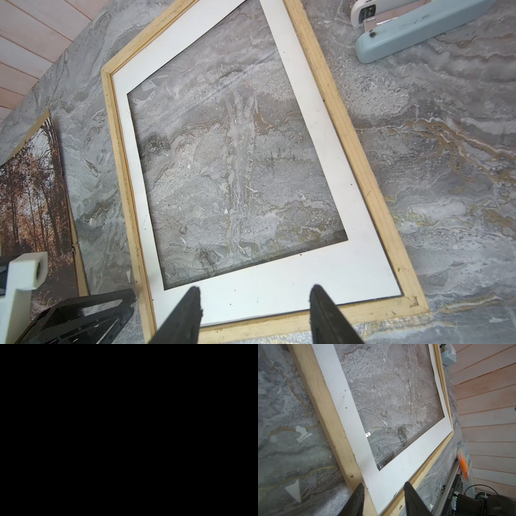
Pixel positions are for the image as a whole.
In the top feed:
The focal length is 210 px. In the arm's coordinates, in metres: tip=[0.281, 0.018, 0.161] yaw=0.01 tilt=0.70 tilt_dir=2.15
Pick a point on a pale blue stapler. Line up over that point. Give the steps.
Pale blue stapler: pixel (416, 27)
Spot straight below the gripper: (308, 241)
Gap right in the image ≈ 0.103 m
Gap up in the image ≈ 0.182 m
Image right, in the arm's axes = (cos(yaw), sin(yaw)) = (cos(0.01), sin(0.01)) = (1.000, 0.010)
Image up, in the arm's axes = (-sin(yaw), cos(yaw)) = (-0.010, 1.000)
Move = gap right · image right + gap up · image up = 0.103 · (1.000, 0.010) + 0.182 · (-0.010, 1.000) = (0.101, 0.183) m
Goal = tip + move = (0.281, 0.018) + (0.101, 0.183) = (0.382, 0.201) m
Length of the move = √(0.101² + 0.183²) = 0.209 m
Lined up before the move (within 0.02 m)? 0.209 ≥ 0.02, so no
